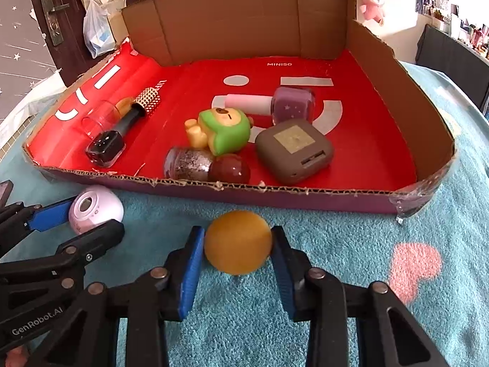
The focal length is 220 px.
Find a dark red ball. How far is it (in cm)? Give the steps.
Location: (231, 168)
Endpoints: (210, 167), (249, 169)
Size in the image = √((249 - 210)² + (169 - 167)²) = 39 px
Actual size ≈ 2.6 cm
Distance = focal length × actual size / size in the image = 220 × 2.6 / 39 = 14.7 cm
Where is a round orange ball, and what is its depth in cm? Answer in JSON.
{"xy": [238, 241], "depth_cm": 11.0}
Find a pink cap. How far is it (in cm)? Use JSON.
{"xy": [249, 104], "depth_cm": 17.9}
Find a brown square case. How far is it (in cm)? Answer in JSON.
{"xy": [295, 150], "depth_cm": 14.3}
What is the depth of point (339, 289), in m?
0.064
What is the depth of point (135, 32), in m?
0.284
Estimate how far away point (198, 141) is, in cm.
15.1
